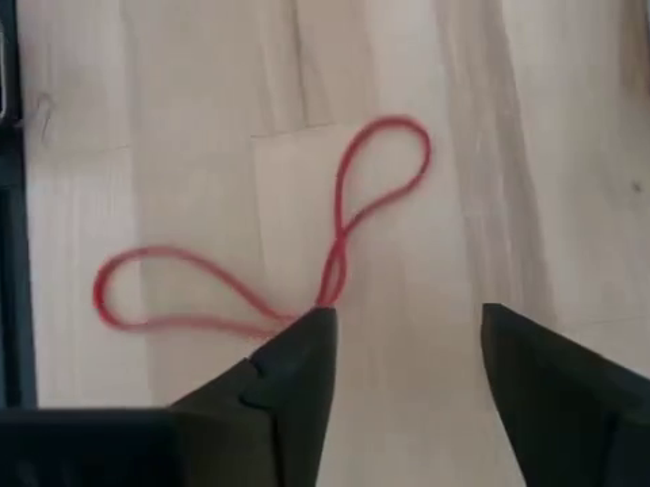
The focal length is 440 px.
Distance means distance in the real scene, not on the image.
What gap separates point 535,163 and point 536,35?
1.76 inches

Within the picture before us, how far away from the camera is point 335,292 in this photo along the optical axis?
151mm

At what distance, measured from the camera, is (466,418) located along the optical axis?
5.47 inches

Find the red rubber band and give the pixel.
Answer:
(336, 264)

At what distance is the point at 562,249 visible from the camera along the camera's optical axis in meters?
0.137

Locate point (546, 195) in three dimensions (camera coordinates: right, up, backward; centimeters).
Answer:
(7.4, 1.6, -13.9)

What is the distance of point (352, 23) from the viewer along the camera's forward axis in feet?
0.518

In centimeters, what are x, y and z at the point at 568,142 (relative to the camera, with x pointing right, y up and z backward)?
(8.1, 3.4, -13.9)

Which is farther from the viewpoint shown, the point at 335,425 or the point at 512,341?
the point at 335,425

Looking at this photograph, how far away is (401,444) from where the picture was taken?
14.3 centimetres

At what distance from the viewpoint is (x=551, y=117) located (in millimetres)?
141

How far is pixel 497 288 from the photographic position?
140 millimetres

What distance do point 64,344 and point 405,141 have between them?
0.478 ft

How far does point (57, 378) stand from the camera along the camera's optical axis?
0.560 feet

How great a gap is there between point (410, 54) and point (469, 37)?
21mm

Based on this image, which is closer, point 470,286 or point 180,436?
point 180,436

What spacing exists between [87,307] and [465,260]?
0.139 metres

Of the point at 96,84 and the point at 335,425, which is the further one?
the point at 96,84
